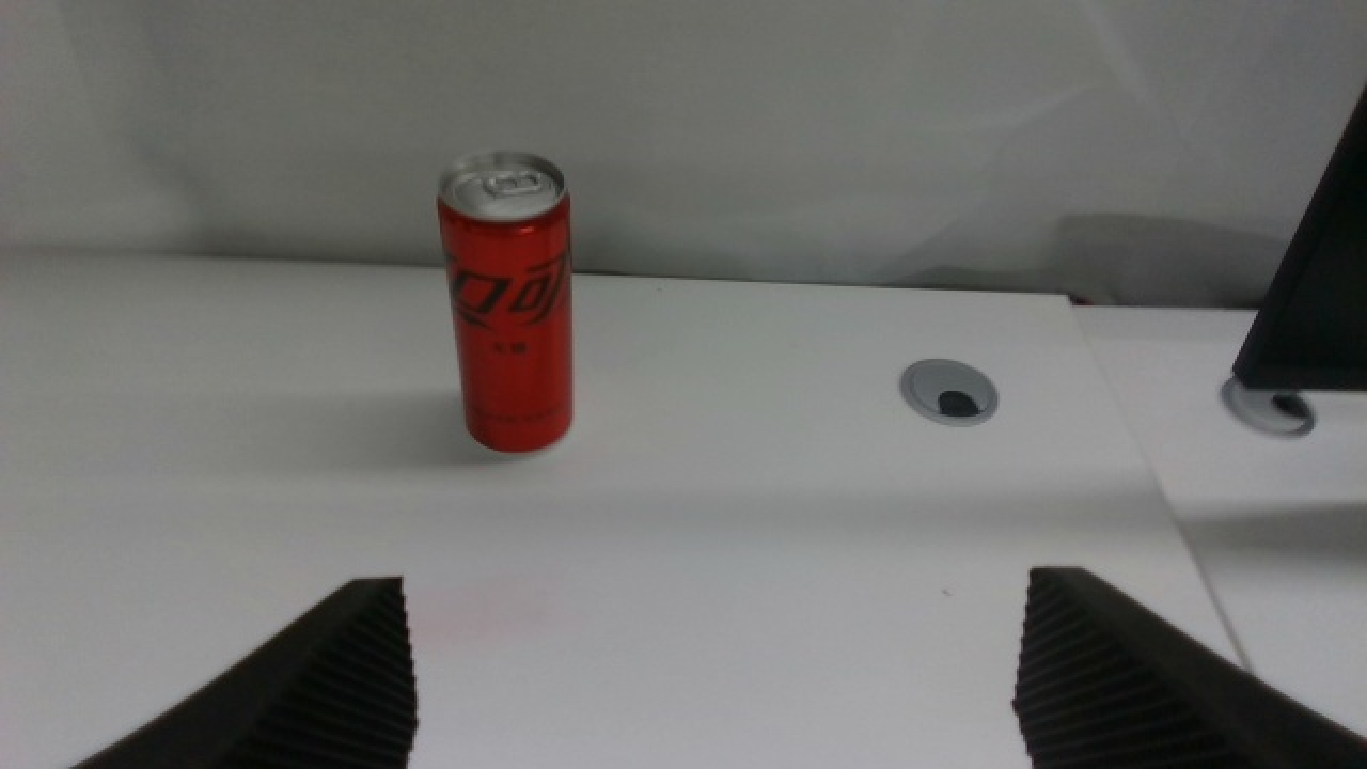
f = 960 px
Operator: Determine whether the can is narrower than 8 centimeters.
(1) Yes
(2) No
Robot: (1) Yes
Operator: wondering how long the can is
(1) 28.0 centimeters
(2) 15.1 centimeters
Robot: (2) 15.1 centimeters
Operator: Depth to the can, please.
(1) 29.2 centimeters
(2) 42.7 centimeters
(3) 91.4 centimeters
(4) 62.4 centimeters
Robot: (2) 42.7 centimeters
